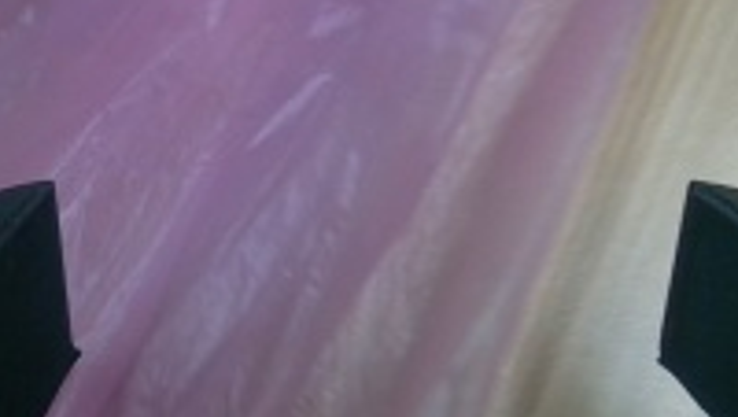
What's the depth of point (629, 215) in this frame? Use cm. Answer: About 14.1 centimetres from the camera.
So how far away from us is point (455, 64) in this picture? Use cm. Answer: Depth: 15.5 centimetres.
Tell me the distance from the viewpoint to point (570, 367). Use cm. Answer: Roughly 13.0 centimetres from the viewpoint.
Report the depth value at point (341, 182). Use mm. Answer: Depth: 145 millimetres.
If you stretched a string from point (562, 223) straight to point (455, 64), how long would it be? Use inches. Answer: 1.5 inches or so.
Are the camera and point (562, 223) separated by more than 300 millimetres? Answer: no
